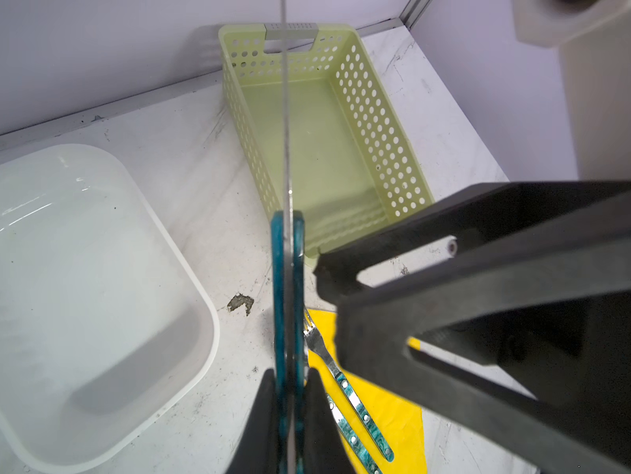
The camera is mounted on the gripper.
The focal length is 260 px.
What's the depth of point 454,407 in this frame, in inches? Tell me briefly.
The range from the camera to point 454,407 is 2.5 in.
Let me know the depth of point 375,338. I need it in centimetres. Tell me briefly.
The range from the camera to point 375,338 is 6.3 cm.
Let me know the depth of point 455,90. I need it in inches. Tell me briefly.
Along the camera's viewing axis, point 455,90 is 24.6 in out.
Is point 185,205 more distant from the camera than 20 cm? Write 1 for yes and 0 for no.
1
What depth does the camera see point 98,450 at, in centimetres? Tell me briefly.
Looking through the camera, point 98,450 is about 19.9 cm away.
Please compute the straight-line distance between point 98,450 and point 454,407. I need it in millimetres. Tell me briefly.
The direct distance between point 98,450 and point 454,407 works out to 274 mm.
